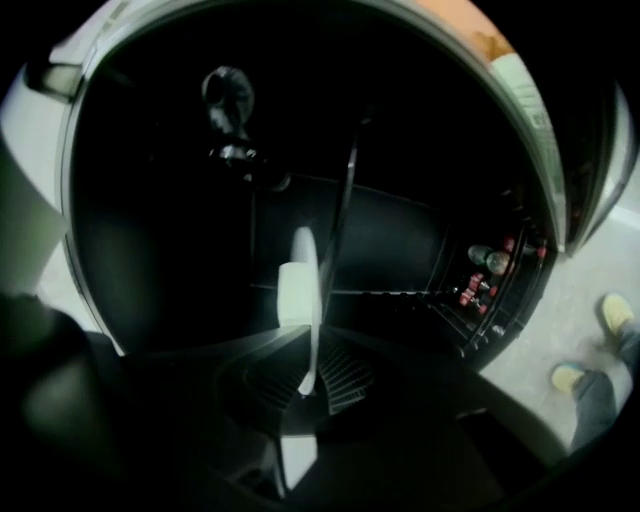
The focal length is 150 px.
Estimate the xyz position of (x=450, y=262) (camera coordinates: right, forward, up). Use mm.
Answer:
(354, 335, -22)

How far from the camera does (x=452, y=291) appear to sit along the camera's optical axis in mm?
353

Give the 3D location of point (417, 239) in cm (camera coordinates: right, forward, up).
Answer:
(22.2, 30.8, 3.4)

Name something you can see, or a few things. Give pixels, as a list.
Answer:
- white plate (300, 291)

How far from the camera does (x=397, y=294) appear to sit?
0.350 meters

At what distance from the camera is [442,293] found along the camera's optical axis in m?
0.362

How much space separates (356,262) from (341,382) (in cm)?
25.7

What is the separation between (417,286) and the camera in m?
0.354

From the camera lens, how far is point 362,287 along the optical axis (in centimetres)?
34.2

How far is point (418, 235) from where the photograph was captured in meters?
0.304

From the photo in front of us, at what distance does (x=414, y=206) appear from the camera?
0.280 metres

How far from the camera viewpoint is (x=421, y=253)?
32.1cm

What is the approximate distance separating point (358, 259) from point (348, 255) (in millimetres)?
25
